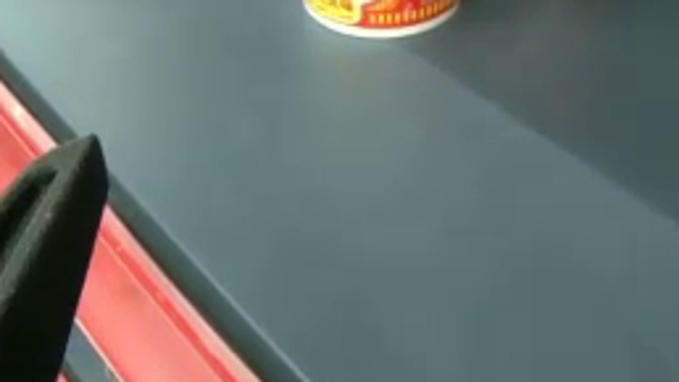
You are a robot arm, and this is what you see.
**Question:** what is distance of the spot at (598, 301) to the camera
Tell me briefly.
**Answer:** 22.1 centimetres from the camera.

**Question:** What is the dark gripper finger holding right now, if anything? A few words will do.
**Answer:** Nothing that can be seen

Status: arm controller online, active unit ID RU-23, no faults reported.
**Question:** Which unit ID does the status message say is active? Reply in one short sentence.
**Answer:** The active unit ID is RU-23.

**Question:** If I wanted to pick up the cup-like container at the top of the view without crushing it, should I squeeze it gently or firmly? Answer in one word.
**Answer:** Gently

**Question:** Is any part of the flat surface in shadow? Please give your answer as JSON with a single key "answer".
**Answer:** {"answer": "yes"}

